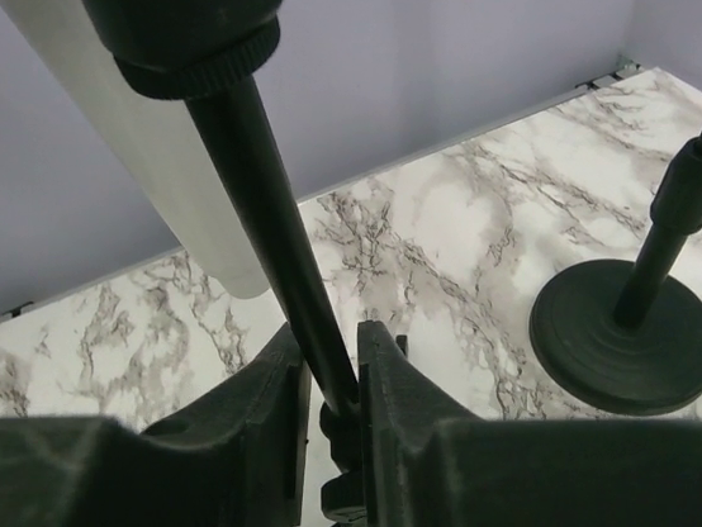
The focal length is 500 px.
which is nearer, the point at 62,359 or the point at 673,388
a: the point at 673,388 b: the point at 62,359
a

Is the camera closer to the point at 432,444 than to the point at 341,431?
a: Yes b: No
a

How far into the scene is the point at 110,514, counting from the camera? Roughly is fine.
3 centimeters.

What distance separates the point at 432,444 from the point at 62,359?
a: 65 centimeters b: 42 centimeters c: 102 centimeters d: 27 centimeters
b

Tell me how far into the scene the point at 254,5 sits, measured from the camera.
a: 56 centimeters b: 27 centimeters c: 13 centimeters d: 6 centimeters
d

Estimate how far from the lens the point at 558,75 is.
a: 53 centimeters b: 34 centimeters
a

